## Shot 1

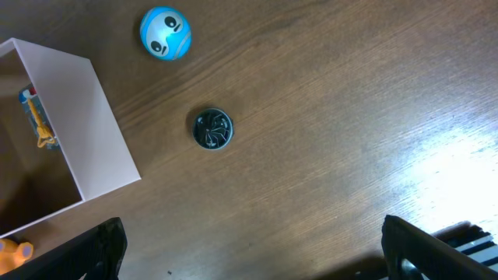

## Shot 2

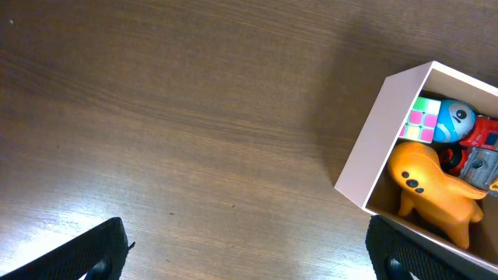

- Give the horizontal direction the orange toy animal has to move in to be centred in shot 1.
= right
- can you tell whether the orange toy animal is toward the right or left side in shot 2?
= right
